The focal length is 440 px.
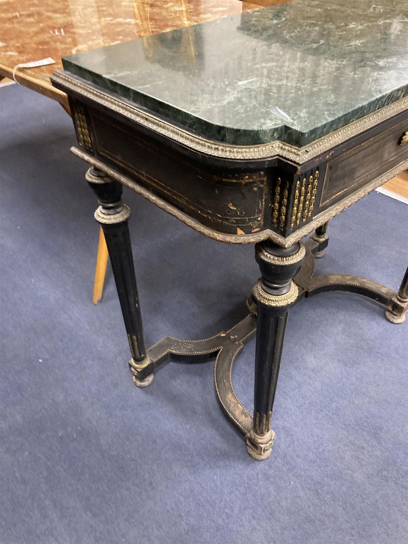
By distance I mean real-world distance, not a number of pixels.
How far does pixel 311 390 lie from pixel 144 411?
456 mm

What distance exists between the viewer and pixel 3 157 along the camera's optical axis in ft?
7.57

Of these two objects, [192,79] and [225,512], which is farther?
[225,512]

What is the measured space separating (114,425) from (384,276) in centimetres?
101

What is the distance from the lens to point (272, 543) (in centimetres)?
93

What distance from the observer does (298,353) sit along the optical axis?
130 cm

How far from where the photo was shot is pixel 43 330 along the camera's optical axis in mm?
1400

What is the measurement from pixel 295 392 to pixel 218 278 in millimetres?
504

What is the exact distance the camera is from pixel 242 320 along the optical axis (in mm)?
1297

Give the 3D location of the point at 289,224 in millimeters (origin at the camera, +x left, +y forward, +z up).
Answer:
(-116, 605, 66)

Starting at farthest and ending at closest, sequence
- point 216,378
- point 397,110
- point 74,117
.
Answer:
1. point 216,378
2. point 74,117
3. point 397,110

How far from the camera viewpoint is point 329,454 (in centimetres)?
107

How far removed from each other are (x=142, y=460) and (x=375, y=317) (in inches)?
32.4

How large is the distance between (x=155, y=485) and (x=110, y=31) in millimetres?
1278

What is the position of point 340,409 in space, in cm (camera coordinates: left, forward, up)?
(-36, 116, -36)

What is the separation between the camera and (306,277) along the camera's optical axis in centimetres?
143

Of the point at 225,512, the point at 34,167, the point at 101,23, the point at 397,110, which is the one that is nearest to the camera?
the point at 397,110

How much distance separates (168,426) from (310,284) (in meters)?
0.62

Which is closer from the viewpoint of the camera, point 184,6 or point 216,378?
point 216,378

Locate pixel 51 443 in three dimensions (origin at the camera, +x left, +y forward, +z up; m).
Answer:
(0.38, 1.11, -0.43)

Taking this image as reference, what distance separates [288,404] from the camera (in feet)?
3.86

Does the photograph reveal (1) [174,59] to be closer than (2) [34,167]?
Yes

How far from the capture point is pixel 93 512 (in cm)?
99
